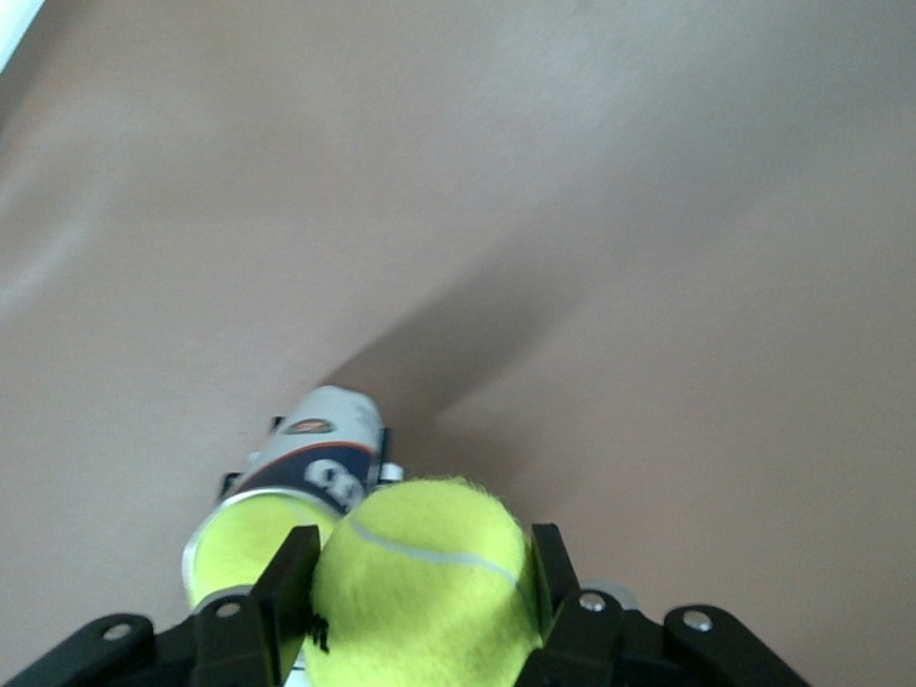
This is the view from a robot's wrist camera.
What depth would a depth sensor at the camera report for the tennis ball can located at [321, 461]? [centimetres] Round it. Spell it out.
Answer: twenty-nine centimetres
